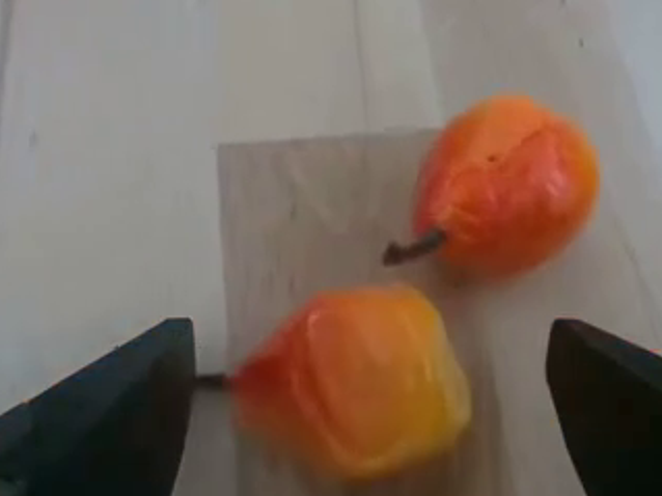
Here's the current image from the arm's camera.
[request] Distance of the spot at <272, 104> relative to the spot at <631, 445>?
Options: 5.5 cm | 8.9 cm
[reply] 8.9 cm
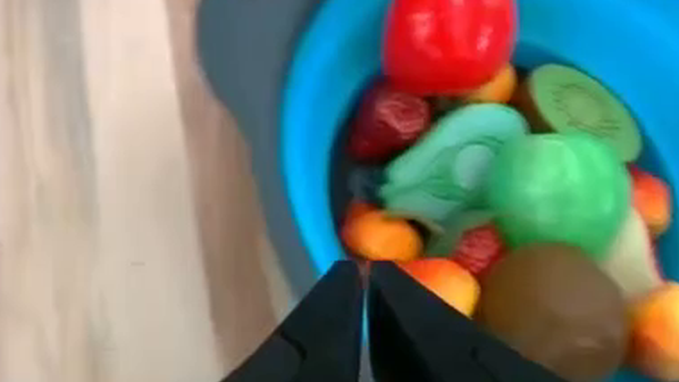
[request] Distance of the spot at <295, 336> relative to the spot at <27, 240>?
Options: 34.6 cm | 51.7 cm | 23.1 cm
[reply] 23.1 cm
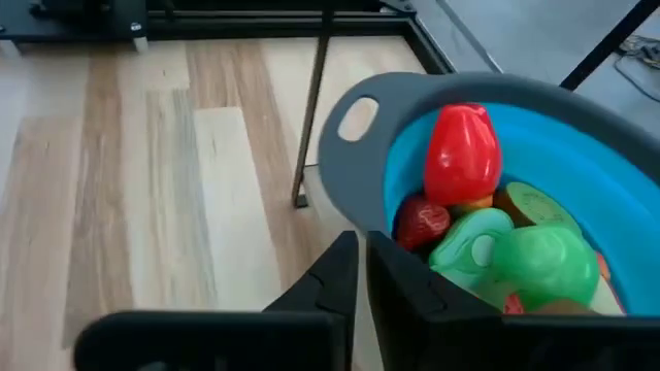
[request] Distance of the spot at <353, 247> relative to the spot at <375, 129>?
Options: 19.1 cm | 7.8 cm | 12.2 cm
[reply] 7.8 cm
